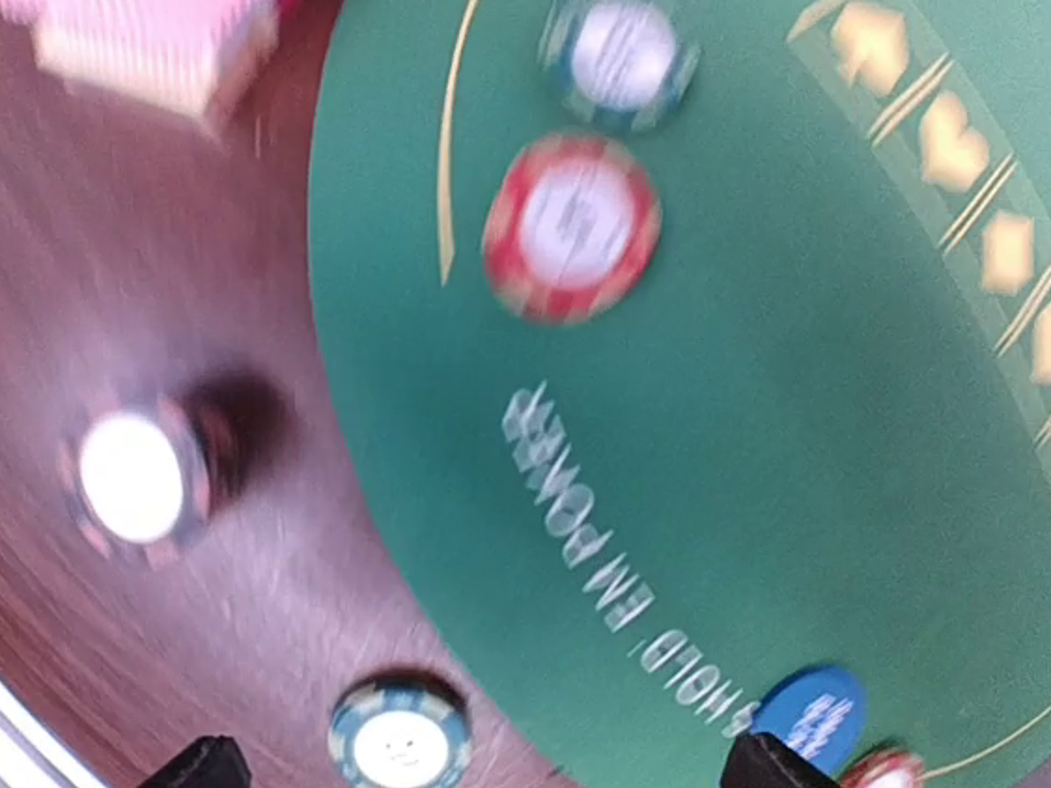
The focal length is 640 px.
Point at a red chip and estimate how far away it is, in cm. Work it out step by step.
Position in the image: (572, 232)
Opposite edges: (499, 194), (644, 267)
Size in pixels = √((644 - 499)² + (267 - 194)²) = 162 px
Real size ≈ 4.0 cm
Depth = focal length · real size / size in pixels = 640 · 4.0 / 162 = 15.8 cm
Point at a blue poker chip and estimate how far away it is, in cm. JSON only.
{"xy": [398, 742], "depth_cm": 16.4}
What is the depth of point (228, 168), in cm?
15.5
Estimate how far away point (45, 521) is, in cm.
16.2
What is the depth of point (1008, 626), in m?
0.19
